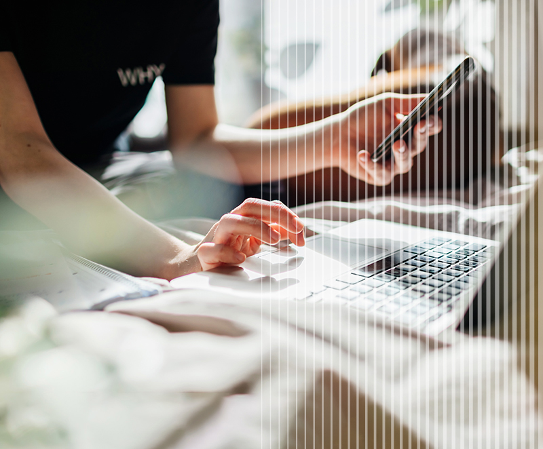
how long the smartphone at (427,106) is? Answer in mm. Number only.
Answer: 157
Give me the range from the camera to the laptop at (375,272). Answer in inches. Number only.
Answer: 17.2
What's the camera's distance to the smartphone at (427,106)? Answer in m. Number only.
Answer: 0.512
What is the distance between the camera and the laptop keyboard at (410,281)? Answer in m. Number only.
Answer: 0.419
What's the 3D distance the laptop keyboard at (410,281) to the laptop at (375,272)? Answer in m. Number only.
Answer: 0.035
